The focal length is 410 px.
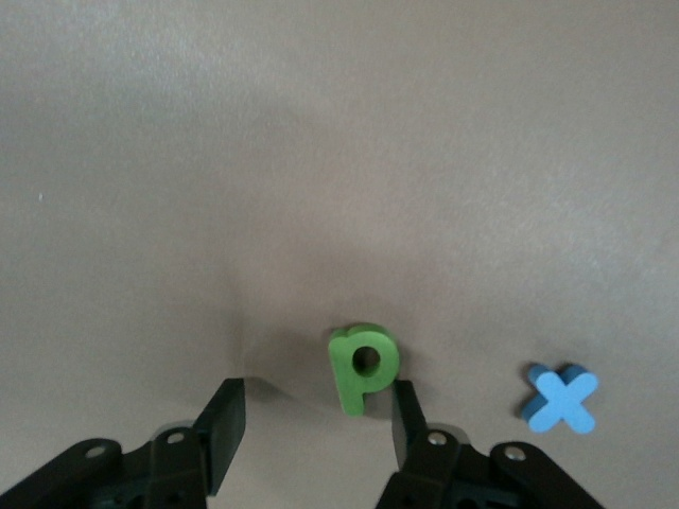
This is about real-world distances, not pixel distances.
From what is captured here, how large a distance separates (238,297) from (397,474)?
85 mm

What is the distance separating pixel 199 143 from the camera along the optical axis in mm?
141

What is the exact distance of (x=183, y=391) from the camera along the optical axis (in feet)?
0.52

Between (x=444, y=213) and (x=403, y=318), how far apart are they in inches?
1.60

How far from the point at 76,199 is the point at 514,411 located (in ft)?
0.59

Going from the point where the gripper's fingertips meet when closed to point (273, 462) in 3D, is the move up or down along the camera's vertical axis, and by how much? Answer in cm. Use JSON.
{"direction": "down", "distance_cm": 1.9}

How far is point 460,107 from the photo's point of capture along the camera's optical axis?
0.14 metres

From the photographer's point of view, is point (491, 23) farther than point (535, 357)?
No

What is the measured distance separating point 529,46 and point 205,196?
11.9 cm

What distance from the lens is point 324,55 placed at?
13.4 centimetres

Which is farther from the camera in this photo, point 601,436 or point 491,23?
point 601,436

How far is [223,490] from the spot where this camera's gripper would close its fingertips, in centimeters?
5.0

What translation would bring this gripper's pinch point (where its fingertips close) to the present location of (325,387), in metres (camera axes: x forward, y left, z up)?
(-0.007, -0.004, 0.013)

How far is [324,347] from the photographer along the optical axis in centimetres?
15.4

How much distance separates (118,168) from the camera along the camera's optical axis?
5.64 inches

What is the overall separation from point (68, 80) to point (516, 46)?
15.0 cm

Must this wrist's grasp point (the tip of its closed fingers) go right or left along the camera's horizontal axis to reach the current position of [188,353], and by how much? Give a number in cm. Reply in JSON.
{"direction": "left", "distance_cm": 4.8}

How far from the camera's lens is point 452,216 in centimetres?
14.3

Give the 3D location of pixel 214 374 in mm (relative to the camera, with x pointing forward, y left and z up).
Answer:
(157, 49, -44)

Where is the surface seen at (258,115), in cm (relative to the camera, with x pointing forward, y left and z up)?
(13.9, 2.9, 4.9)

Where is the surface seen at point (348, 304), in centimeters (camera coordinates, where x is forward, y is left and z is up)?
(15.0, -0.2, -1.7)

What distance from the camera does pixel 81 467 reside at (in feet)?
0.33

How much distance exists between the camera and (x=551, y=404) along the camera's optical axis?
0.487ft

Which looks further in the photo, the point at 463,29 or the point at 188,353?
the point at 188,353

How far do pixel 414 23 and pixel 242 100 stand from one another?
0.06 metres
